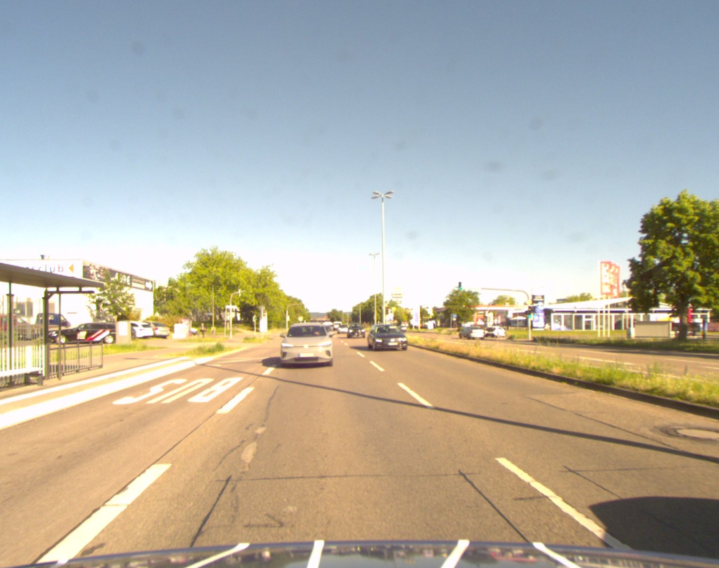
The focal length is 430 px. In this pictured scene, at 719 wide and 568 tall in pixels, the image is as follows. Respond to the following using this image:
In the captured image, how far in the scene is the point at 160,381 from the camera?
502 inches

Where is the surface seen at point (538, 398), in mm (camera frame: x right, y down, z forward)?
(3690, 2461, 9195)

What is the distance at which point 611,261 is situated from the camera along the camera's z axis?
53.7m

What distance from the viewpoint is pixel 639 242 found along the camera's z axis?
34.6 metres

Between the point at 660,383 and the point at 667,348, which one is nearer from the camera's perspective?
the point at 660,383

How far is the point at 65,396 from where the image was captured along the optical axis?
29.2 feet

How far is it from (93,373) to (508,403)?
40.3ft

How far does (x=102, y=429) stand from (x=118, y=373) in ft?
23.7

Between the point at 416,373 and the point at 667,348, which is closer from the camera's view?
the point at 416,373

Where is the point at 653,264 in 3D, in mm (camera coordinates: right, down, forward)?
(21033, -1165, 33639)

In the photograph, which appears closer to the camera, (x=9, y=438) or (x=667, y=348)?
(x=9, y=438)

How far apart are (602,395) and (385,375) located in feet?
19.0

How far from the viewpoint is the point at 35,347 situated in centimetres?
996

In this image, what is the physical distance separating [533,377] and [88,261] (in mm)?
34931

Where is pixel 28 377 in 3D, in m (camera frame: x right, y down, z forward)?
(-7.57, 2.12, 8.85)

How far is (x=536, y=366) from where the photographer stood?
1287 cm

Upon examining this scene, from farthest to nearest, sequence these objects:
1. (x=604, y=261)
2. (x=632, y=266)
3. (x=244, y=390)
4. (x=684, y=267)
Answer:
(x=604, y=261) > (x=632, y=266) > (x=684, y=267) > (x=244, y=390)

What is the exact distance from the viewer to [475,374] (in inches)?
522

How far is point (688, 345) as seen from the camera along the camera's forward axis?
3147 cm

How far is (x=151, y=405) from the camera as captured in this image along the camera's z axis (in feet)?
28.6

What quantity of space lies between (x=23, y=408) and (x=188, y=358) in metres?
11.5

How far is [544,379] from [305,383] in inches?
248

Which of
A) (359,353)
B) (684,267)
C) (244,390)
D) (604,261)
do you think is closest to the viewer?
(244,390)
